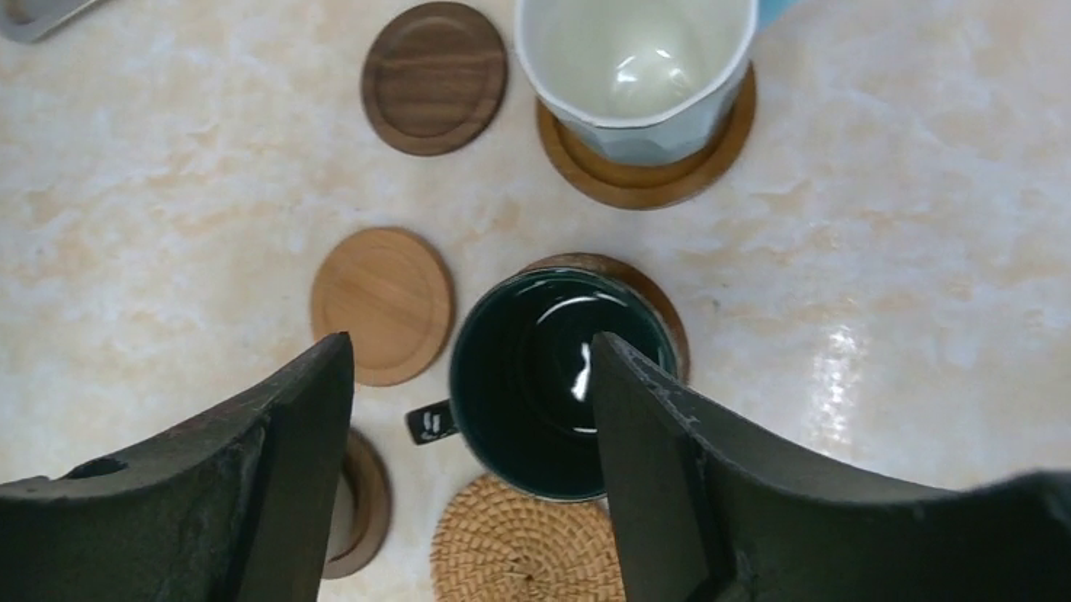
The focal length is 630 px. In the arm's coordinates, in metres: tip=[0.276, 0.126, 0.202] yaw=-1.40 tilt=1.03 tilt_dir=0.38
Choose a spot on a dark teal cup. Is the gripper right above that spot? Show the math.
Dark teal cup: pixel (516, 409)
Spot straight below the gripper: (593, 340)
Offset right in the picture ≈ -0.031 m
Offset up in the picture ≈ -0.032 m
Picture right, in the arm's axes = (cos(yaw), sin(yaw)) = (cos(-1.40), sin(-1.40)) = (0.170, -0.985)
Picture up, in the arm's axes = (-sin(yaw), cos(yaw)) = (0.985, 0.170)
Move = offset right × picture right + offset up × picture up = -0.031 × (0.170, -0.985) + (-0.032) × (0.985, 0.170) = (-0.037, 0.025) m
Target = tip + move = (0.276, 0.126) + (-0.037, 0.025) = (0.239, 0.151) m
Length of the move = √((-0.037)² + 0.025²) = 0.045 m
Lined up (within 0.02 m)? 0.045 ≥ 0.02, so no
